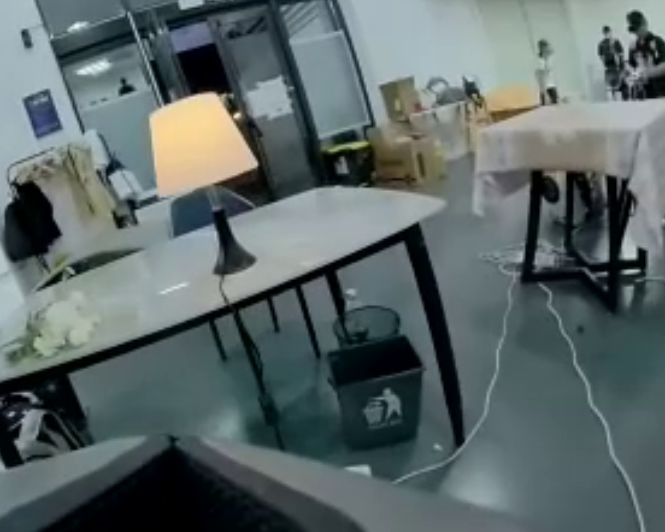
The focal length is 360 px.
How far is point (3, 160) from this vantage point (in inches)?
94.70

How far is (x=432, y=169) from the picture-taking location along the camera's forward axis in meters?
4.172

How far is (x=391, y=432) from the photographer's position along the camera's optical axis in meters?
1.133

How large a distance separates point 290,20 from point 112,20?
2098 mm

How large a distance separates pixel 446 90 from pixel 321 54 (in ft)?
4.988

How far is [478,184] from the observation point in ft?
5.652

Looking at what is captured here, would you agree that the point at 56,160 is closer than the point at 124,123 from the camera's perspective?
Yes

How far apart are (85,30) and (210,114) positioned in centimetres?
377.0

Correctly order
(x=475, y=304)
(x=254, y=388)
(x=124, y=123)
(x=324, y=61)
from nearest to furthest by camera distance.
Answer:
1. (x=254, y=388)
2. (x=475, y=304)
3. (x=124, y=123)
4. (x=324, y=61)

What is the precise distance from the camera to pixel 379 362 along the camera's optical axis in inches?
47.73

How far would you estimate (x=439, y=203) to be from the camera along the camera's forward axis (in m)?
0.872

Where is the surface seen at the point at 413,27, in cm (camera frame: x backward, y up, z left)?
(-426.2, 282.9, -117.5)

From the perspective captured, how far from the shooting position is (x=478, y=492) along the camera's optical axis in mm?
967

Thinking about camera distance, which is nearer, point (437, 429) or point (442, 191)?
point (437, 429)

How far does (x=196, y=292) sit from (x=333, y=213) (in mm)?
457

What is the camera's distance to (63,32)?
2.654m

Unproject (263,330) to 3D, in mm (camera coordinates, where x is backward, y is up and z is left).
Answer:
(-1906, -344, 345)

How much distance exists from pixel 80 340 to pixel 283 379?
3.515 feet

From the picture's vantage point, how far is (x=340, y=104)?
4480 mm

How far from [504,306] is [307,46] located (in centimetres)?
379.8

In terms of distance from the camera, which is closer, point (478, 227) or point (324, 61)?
point (478, 227)

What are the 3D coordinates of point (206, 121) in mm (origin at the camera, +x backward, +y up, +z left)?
(-616, 270, 216)

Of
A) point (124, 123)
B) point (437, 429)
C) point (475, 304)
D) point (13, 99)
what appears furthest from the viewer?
point (124, 123)
